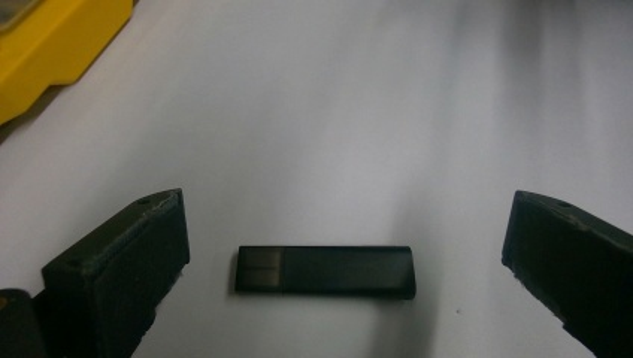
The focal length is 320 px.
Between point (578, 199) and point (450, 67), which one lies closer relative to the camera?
point (578, 199)

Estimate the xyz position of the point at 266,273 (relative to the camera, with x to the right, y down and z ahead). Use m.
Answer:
(-0.016, 0.032, 0.109)

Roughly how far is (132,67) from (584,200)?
21.5cm

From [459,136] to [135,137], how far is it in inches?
5.69

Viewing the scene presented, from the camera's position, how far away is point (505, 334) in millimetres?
112

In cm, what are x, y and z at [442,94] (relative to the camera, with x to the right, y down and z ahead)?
(6.4, -4.2, 16.0)

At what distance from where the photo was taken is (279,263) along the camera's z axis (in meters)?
0.11

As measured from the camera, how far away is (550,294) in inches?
2.94

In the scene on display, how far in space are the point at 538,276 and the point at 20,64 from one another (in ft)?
0.60

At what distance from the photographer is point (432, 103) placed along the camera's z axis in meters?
0.16

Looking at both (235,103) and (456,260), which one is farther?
(235,103)

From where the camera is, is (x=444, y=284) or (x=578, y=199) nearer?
(x=444, y=284)

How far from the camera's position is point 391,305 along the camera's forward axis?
11.4 centimetres

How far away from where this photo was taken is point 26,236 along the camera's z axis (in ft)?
0.38

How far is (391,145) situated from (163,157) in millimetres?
98

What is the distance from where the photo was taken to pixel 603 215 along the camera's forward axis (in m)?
0.14

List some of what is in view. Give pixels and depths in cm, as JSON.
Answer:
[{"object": "flat black stick", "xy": [324, 272], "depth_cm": 11.0}]

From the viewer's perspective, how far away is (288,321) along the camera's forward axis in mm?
110
